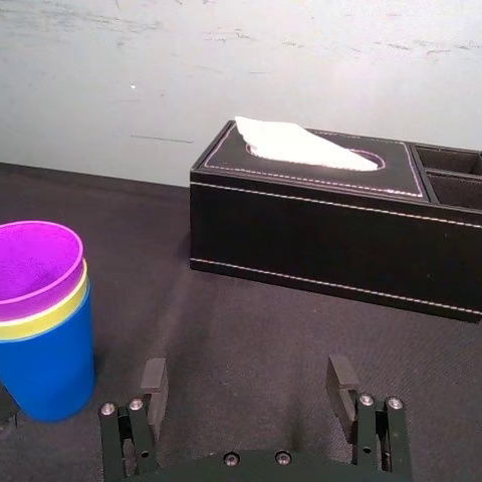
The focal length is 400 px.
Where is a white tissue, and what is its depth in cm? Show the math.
Location: (299, 143)
Endpoints: (303, 163), (308, 131)
Size in the image = √((308 - 303)² + (163 - 131)²) = 32 px
True size ≈ 2.7 cm
Distance from the camera = focal length · true size / size in the image = 400 · 2.7 / 32 = 33.8 cm
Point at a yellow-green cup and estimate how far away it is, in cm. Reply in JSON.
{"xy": [23, 321], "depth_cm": 17.1}
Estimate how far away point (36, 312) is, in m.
0.17
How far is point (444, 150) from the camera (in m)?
0.35
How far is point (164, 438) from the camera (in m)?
0.23
